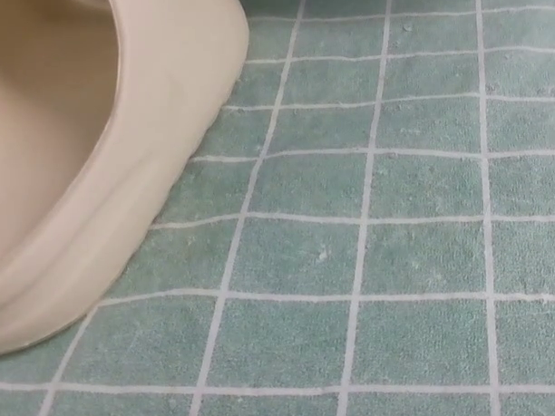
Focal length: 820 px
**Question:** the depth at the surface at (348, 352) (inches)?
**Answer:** Approx. 10.9 inches.

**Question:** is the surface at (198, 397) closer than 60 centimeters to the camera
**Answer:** Yes.

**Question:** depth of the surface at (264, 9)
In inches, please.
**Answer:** Approx. 18.1 inches.

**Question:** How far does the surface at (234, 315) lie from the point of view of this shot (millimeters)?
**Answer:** Approx. 297 millimeters.

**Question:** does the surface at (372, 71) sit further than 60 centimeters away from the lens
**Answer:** No.

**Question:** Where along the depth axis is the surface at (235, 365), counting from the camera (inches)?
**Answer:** Approx. 11.1 inches.

